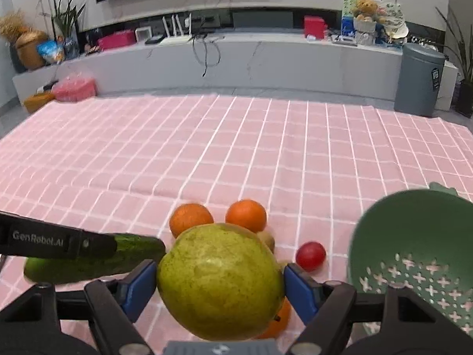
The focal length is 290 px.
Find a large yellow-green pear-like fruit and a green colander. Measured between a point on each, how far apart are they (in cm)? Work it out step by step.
Large yellow-green pear-like fruit: pixel (222, 282), depth ~ 10.8 cm
Green colander: pixel (444, 278), depth ~ 23.4 cm
Difference in the image plane ~ 24.3 cm
Depth difference = 23.4 - 10.8 = 12.6 cm
Straight-line distance = sqrt(difference in the image plane**2 + depth difference**2) = sqrt(24.3**2 + 12.6**2) = 27.4 cm
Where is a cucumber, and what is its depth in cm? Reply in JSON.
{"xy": [97, 261], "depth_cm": 17.2}
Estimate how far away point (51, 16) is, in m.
1.694
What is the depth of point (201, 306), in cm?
10.7
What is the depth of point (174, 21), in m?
1.628
